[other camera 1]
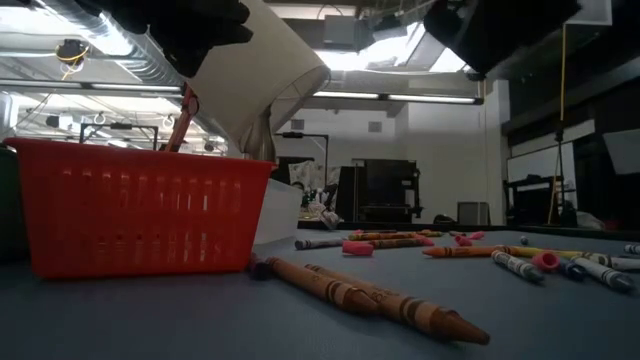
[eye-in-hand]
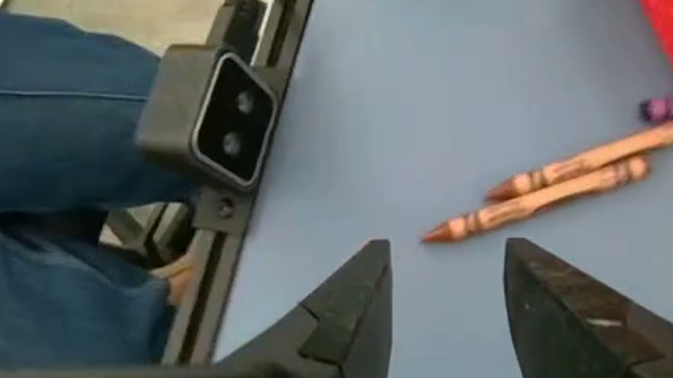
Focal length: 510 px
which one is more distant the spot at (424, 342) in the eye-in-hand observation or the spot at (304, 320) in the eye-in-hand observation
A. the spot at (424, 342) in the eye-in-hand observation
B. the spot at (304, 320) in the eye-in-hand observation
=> A
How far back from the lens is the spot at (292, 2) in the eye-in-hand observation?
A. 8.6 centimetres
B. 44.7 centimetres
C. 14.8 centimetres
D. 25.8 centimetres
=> D
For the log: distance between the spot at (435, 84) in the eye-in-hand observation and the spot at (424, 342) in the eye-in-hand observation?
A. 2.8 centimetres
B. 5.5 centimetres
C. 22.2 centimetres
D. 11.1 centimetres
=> D
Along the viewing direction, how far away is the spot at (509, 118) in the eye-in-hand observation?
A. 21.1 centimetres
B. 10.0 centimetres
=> A
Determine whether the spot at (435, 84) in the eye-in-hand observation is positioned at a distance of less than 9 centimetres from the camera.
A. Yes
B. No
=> B
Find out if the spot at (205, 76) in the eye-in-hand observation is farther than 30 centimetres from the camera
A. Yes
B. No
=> B
